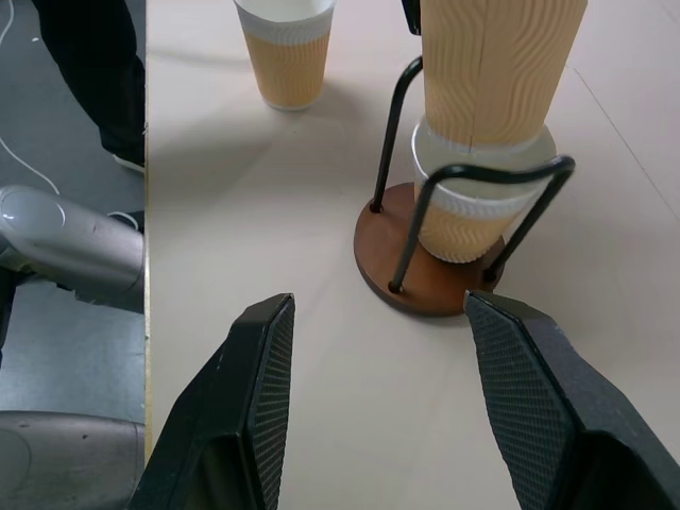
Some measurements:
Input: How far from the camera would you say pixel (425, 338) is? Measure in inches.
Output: Pixel (425, 338) appears at a camera distance of 10.8 inches.
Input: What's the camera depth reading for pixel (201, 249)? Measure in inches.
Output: From where the picture was taken, pixel (201, 249) is about 11.4 inches away.
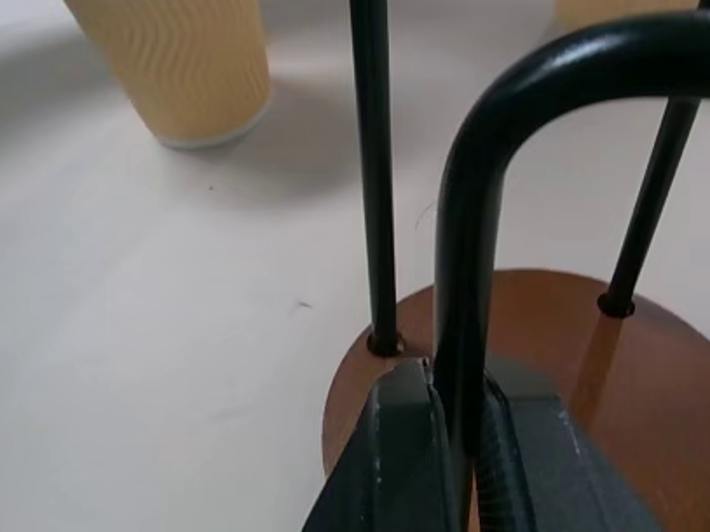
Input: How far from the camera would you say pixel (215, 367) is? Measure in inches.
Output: Pixel (215, 367) appears at a camera distance of 7.7 inches.
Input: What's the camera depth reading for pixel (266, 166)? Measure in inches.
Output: From where the picture was taken, pixel (266, 166) is about 10.1 inches away.
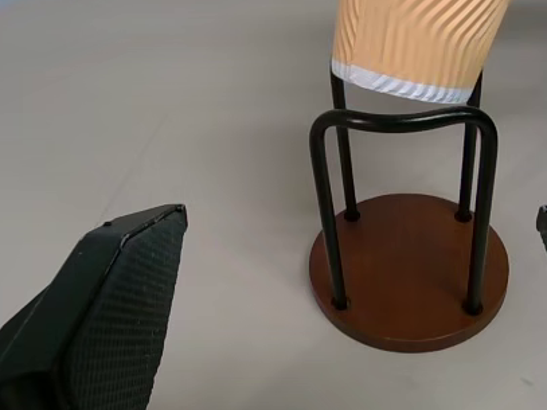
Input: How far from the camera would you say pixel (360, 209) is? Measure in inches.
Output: Pixel (360, 209) appears at a camera distance of 11.7 inches.
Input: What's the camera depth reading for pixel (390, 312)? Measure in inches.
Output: From where the picture was taken, pixel (390, 312) is about 9.5 inches away.
